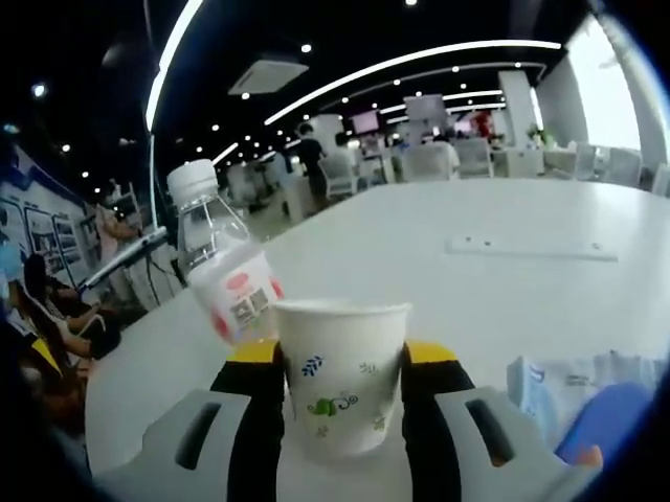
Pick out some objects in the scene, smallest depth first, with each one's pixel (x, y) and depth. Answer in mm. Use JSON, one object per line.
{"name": "clear plastic bottle", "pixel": [225, 268], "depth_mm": 111}
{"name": "white office chair", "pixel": [422, 162], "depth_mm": 2087}
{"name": "white office chair", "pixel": [474, 156], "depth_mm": 2193}
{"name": "ceiling air conditioner", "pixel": [264, 76], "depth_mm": 2334}
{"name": "display screen", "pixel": [427, 107], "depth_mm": 2453}
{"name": "white office chair", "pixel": [340, 178], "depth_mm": 2775}
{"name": "display screen", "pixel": [369, 121], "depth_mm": 2938}
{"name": "display screen", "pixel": [465, 127], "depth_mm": 4156}

